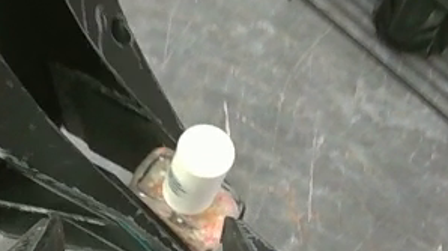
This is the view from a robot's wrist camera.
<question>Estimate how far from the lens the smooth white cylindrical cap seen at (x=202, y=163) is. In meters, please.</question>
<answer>The camera is 0.154 meters from the smooth white cylindrical cap seen at (x=202, y=163).</answer>
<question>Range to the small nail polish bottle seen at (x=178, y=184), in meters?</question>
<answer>Approximately 0.167 meters.</answer>
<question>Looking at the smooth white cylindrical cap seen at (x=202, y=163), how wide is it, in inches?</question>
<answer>I'd estimate 0.6 inches.</answer>
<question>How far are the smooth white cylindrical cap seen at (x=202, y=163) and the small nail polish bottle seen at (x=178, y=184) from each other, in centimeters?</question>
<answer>approx 1.5 centimeters</answer>
